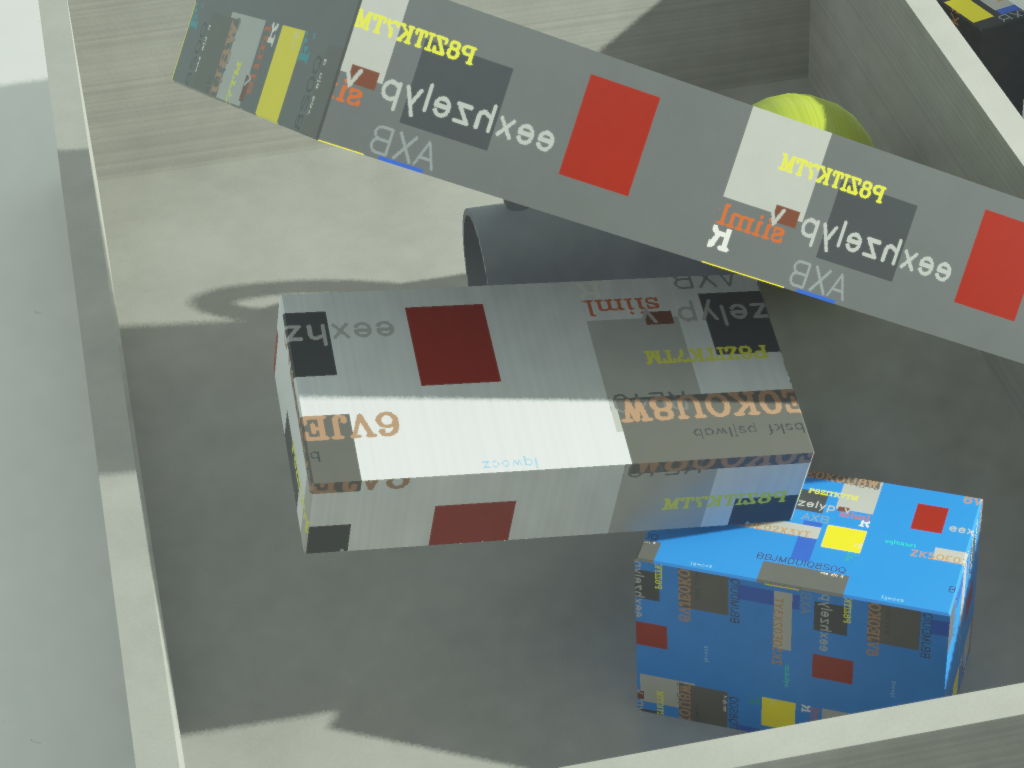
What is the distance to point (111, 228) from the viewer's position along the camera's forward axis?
125.2 cm

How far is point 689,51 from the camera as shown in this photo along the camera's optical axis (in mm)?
1315

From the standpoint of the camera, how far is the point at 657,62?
131.5 centimetres

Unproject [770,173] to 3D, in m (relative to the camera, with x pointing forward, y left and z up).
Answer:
(0.867, -0.088, 0.072)

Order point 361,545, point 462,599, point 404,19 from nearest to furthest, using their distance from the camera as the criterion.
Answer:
point 404,19, point 361,545, point 462,599

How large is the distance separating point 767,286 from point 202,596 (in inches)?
12.56

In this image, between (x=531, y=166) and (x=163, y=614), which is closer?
(x=531, y=166)

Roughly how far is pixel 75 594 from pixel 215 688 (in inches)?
3.47

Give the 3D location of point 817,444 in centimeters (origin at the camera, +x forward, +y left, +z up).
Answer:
(109.1, -13.1, -2.6)

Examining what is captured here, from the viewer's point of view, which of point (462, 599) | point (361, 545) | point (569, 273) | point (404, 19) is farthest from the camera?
point (569, 273)

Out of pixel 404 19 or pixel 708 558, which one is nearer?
pixel 404 19

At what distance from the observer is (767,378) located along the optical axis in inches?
36.40

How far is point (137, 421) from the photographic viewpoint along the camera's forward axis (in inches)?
44.29

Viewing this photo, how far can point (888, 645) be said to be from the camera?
906 millimetres

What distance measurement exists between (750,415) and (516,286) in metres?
0.100

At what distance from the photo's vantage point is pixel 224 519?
3.503 ft

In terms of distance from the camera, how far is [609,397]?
2.980ft

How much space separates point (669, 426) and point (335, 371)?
0.393 ft

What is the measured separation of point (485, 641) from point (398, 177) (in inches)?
13.70

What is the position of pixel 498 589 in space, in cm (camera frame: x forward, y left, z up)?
(102.5, 0.5, -8.3)

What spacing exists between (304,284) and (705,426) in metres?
0.349

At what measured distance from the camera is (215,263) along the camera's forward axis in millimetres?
1223
